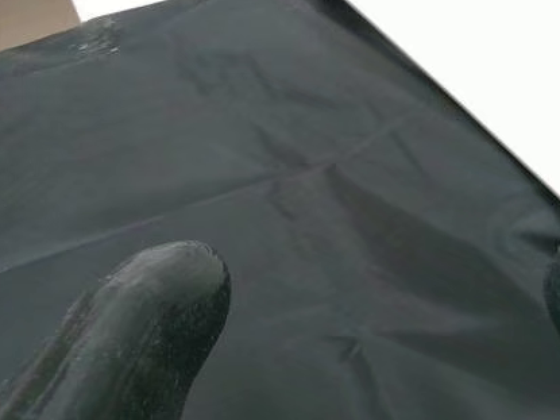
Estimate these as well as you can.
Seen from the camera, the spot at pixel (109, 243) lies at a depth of 0.312 m.
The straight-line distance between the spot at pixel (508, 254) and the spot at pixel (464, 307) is 0.037 m.
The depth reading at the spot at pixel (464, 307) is 0.237 m.
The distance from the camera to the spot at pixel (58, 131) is 0.400 m.
